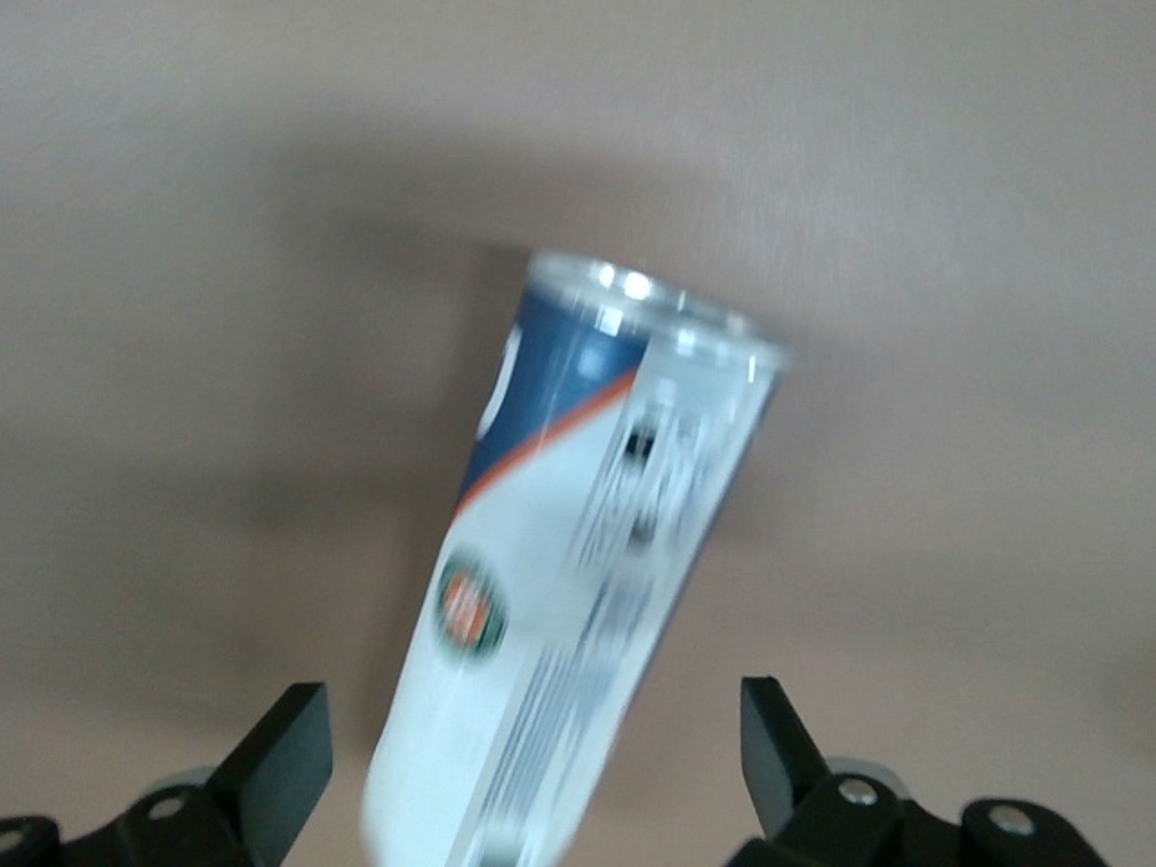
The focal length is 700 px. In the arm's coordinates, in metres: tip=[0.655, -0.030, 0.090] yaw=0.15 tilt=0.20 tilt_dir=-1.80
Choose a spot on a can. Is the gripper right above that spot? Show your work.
Can: pixel (624, 410)
Where the gripper would land: (544, 651)
Gap right in the image ≈ 0.020 m
Gap up in the image ≈ 0.064 m
Image right, in the arm's axes = (cos(yaw), sin(yaw)) = (cos(0.15), sin(0.15)) = (0.989, 0.149)
Image up, in the arm's axes = (-sin(yaw), cos(yaw)) = (-0.149, 0.989)
Move = gap right · image right + gap up · image up = 0.020 · (0.989, 0.149) + 0.064 · (-0.149, 0.989) = (0.010, 0.066) m
New position = tip + move = (0.655, -0.030) + (0.010, 0.066) = (0.665, 0.036) m
Length of the move = √(0.010² + 0.066²) = 0.067 m
Lined up (within 0.02 m)? 0.067 ≥ 0.02, so no
